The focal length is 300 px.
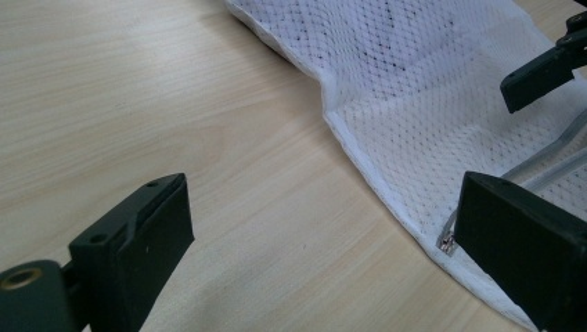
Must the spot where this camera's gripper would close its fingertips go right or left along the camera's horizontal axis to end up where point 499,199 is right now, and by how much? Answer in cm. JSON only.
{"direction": "right", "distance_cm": 4.4}

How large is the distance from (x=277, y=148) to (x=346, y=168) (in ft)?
0.154

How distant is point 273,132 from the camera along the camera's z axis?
0.202 m

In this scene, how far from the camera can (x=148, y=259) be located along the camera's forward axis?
7.2 centimetres

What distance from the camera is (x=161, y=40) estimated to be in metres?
0.227

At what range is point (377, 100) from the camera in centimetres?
22.3

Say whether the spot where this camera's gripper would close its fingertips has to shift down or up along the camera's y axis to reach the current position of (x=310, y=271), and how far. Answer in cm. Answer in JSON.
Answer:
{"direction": "down", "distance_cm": 4.8}

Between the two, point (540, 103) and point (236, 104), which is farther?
point (540, 103)

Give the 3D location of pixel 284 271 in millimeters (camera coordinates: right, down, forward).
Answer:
(-5, 55, 156)

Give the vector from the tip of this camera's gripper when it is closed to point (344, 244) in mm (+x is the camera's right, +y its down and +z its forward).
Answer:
(19, 36, 56)

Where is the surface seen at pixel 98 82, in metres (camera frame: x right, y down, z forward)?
(-0.128, -0.055, 0.196)

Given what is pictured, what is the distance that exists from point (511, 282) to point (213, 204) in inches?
5.36

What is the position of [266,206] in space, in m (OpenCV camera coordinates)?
(-0.016, 0.023, 0.173)

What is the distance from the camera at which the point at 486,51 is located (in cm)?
26.8

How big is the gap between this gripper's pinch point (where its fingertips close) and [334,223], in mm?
68

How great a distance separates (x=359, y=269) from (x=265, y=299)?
0.175 feet

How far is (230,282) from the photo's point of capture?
0.485 feet

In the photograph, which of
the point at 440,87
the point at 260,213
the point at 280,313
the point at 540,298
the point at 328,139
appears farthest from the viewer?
the point at 440,87

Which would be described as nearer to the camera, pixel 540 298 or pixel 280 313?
pixel 540 298

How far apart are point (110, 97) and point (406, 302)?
0.215 m

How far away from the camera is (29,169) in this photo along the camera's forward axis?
0.158 m

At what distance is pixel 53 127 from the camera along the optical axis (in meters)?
0.173

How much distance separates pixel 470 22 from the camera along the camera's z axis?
0.270 metres

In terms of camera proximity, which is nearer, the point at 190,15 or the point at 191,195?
the point at 191,195

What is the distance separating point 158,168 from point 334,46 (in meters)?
0.140

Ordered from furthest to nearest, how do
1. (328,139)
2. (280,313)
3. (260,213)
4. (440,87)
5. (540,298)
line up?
(440,87) → (328,139) → (260,213) → (280,313) → (540,298)

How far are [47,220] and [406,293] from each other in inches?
7.37
